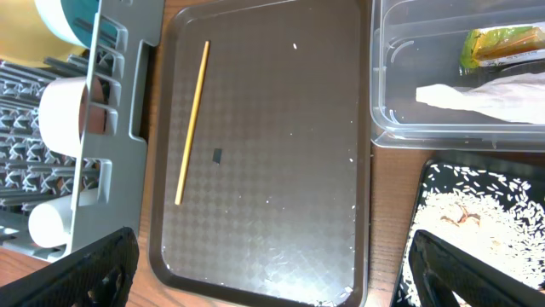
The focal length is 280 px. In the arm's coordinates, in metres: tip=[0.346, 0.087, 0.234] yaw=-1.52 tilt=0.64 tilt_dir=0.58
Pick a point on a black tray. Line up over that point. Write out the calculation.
Black tray: at (513, 170)
Where the gripper would land: (344, 206)
Offset right in the picture ≈ 0.159 m
Offset up in the picture ≈ 0.039 m
Picture right, in the arm's axes = (cos(yaw), sin(yaw)) = (cos(-1.52), sin(-1.52)) = (0.051, -0.999)
Picture up, in the arm's axes = (-sin(yaw), cos(yaw)) = (0.999, 0.051)
Move = offset right × picture right + offset up × picture up = 0.159 × (0.051, -0.999) + 0.039 × (0.999, 0.051) = (0.047, -0.157) m
Goal = tip + move = (0.346, 0.087) + (0.047, -0.157) = (0.393, -0.070) m
Distance to move = √(0.047² + (-0.157)²) = 0.164 m
Already lined up (within 0.02 m)? 0.164 ≥ 0.02, so no
